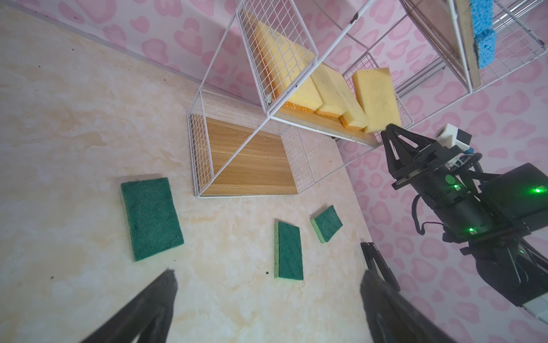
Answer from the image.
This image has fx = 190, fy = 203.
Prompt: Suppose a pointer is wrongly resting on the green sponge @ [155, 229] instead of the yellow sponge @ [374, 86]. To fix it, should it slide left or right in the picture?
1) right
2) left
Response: 1

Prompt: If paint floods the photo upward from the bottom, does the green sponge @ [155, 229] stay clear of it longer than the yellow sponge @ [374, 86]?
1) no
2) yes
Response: 1

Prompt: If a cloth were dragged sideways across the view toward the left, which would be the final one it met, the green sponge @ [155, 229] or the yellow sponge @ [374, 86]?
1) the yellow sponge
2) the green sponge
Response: 2

